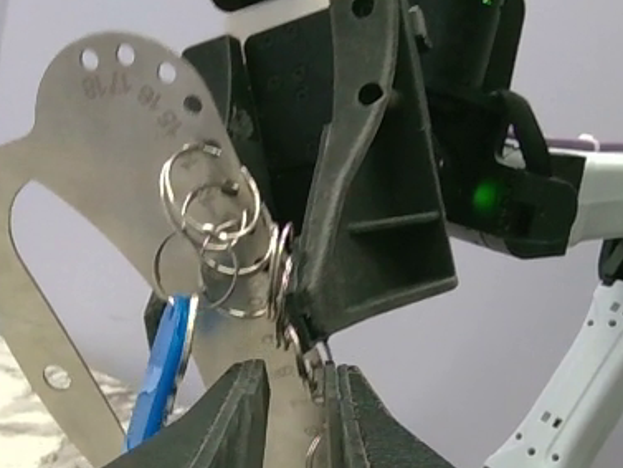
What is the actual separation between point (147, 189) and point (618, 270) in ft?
1.50

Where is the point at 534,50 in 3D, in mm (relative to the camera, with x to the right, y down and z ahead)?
(253, -206, 747)

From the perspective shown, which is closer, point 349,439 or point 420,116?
point 349,439

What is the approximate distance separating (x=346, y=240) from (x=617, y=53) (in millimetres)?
672

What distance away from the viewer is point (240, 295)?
0.496 feet

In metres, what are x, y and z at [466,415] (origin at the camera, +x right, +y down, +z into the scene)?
(0.196, 0.229, 0.795)

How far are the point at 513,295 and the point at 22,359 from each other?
0.68 meters

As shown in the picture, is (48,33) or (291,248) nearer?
(291,248)

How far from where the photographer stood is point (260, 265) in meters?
0.15

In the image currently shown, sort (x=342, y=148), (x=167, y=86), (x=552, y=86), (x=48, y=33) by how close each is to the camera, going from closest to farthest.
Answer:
(x=167, y=86) < (x=342, y=148) < (x=552, y=86) < (x=48, y=33)

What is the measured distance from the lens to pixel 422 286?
0.646 feet

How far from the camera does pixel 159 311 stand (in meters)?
0.16

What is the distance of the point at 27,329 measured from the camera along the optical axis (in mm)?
171

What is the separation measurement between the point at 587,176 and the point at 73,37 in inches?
29.58

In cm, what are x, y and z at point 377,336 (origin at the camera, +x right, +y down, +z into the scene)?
(8.5, 13.1, 81.9)

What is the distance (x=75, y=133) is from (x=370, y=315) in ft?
0.28

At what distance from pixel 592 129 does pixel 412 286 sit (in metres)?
0.62

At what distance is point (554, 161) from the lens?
0.34 meters

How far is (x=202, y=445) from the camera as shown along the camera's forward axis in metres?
0.09

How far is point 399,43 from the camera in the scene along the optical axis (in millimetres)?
212

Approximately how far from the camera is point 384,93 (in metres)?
0.20

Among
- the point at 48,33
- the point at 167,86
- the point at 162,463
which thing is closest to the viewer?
the point at 162,463

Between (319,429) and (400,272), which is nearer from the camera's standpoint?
(319,429)
